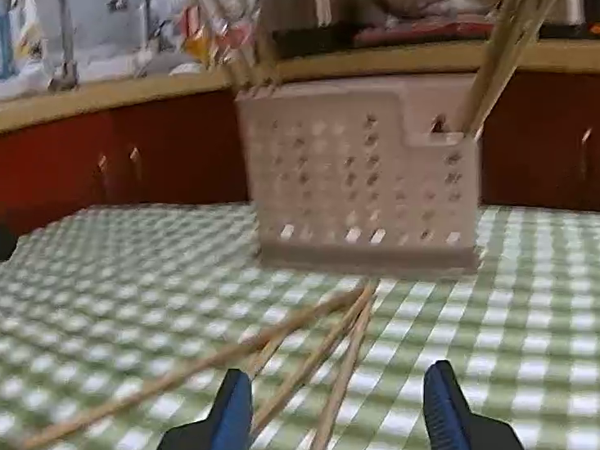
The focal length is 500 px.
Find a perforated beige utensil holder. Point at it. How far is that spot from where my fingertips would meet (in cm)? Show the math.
Where the fingertips would meet: at (340, 395), depth ≈ 12.9 cm
Perforated beige utensil holder: at (354, 178), depth ≈ 36.9 cm
Forward = object depth − fingertip depth = 36.9 − 12.9 = 24.0 cm
Right of the fingertips ≈ 1.2 cm
Down from the fingertips ≈ -9.4 cm
Total distance = √(forward² + right² + down²) = √(24.0² + 1.2² + (-9.4)²) = 25.8 cm
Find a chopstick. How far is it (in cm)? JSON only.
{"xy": [299, 318], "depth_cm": 32.7}
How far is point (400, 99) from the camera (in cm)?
33.1
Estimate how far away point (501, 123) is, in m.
0.724
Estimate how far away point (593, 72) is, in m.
0.591
